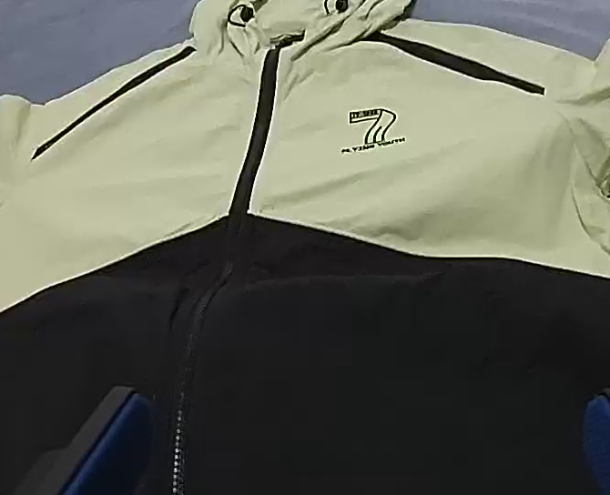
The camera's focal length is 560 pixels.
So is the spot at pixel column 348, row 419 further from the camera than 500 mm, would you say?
Nope
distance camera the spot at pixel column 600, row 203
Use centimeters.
I'd estimate 31.8 cm.
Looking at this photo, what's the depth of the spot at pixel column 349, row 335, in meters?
Roughly 0.278 m.
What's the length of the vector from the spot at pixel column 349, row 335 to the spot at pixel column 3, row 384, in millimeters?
My estimate is 223 mm.
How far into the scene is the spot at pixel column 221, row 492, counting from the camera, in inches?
Around 8.9 in.
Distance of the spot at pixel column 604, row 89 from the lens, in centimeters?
Depth: 38.8 cm.
